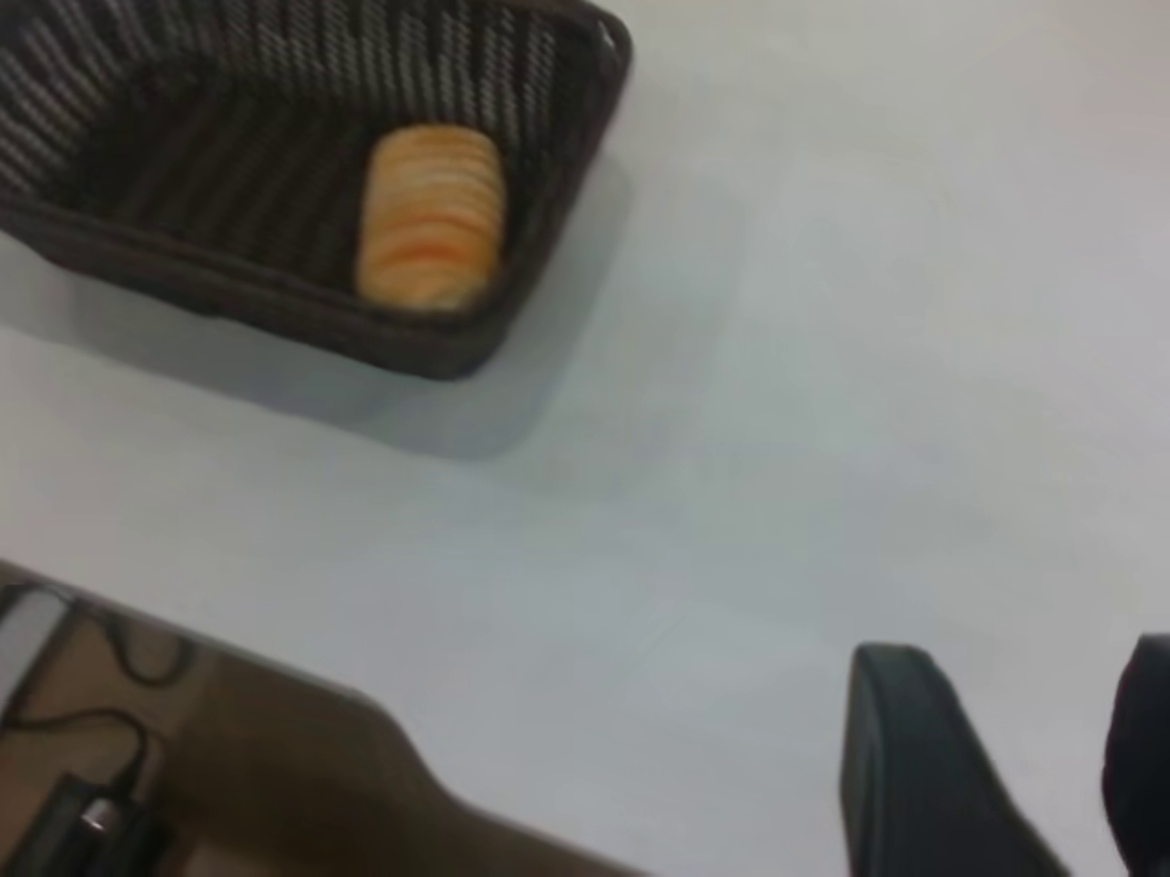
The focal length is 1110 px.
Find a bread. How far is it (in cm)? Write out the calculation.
Location: (434, 214)
Endpoints: (361, 211), (502, 225)
Span in the image = sqrt((502 - 361)**2 + (225 - 211)**2) = 142 px
True span ~ 6.5 cm
Depth = focal length * true span / span in the image = 1110 * 6.5 / 142 = 50.8 cm
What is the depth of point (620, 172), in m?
0.587
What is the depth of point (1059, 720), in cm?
44.7
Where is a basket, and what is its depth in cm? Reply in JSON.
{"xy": [576, 110], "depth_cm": 50.4}
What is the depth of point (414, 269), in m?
0.445
